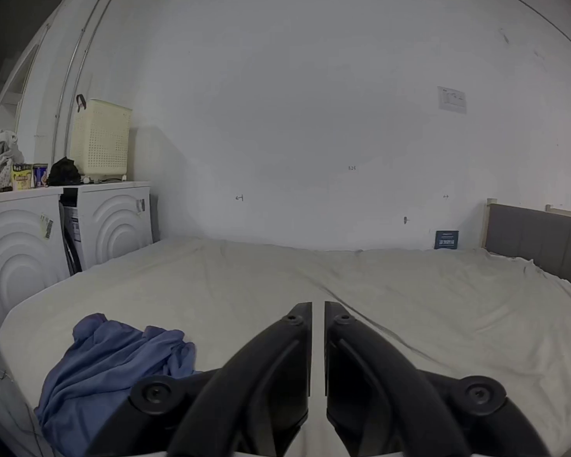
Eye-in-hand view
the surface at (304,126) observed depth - 1.16 meters.
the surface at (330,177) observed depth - 1.19 meters.
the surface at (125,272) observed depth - 0.73 meters.
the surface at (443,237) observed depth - 1.15 meters.
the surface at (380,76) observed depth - 1.02 meters.
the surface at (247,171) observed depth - 1.26 meters.
